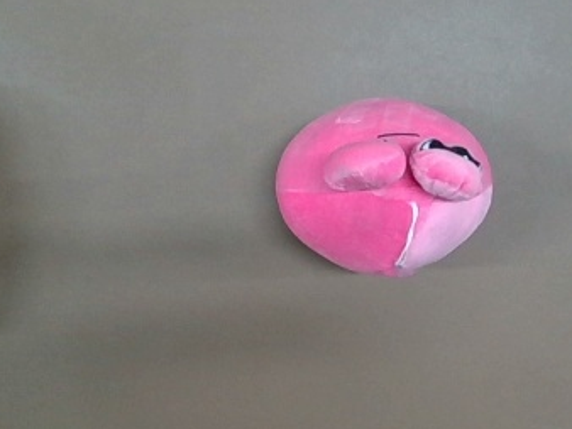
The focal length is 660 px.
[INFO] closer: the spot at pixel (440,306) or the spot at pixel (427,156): spot at pixel (427,156)
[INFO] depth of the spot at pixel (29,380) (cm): 71.2
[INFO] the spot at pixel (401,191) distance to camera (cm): 49.0
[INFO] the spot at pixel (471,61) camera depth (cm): 62.1
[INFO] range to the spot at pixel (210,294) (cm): 68.0
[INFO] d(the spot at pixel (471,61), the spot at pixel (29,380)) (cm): 55.9
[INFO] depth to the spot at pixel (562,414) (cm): 65.7
